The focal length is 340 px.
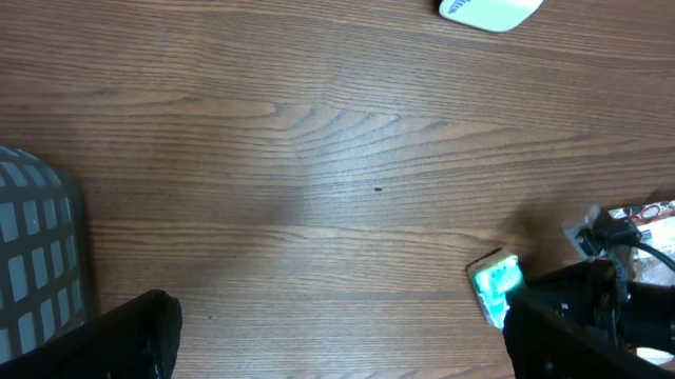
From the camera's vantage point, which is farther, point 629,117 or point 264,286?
point 629,117

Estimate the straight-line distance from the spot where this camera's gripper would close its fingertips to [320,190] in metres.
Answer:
0.266

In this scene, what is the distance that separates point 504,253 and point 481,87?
0.622 feet

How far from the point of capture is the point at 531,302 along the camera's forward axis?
86 mm

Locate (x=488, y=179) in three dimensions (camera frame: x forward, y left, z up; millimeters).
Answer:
(393, -171, 13)

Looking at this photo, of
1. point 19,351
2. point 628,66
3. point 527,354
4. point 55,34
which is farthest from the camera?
point 628,66

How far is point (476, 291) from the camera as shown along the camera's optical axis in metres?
0.390

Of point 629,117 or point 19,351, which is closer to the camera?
point 19,351

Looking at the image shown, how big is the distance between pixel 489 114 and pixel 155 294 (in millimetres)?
388

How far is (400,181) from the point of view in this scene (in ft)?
1.225

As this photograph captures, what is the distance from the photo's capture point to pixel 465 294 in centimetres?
39.5

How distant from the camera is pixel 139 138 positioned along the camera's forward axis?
0.325 metres

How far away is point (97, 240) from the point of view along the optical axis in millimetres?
324

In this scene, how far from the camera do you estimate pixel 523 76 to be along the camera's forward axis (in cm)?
39.3

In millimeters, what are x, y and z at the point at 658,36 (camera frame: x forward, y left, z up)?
(422, -396, 192)

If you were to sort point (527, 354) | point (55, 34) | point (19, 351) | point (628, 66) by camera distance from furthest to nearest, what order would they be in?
point (628, 66), point (55, 34), point (19, 351), point (527, 354)

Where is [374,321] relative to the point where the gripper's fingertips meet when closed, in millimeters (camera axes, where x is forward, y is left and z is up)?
(282, -40, -111)

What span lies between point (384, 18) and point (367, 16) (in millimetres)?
18

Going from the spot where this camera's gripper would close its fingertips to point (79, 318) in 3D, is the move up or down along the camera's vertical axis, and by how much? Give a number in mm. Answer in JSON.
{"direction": "down", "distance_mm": 71}

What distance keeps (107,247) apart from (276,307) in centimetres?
17.4

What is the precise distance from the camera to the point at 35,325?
21.8cm

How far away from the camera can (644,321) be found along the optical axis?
290 millimetres

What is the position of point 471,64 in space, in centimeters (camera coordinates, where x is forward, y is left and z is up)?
(38.1, -14.8, 14.1)

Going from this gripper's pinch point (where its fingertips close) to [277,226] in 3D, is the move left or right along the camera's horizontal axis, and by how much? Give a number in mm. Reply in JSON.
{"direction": "left", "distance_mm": 63}

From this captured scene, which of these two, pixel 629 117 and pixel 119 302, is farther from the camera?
pixel 629 117

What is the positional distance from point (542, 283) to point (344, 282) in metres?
0.212

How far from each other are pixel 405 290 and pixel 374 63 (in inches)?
9.80
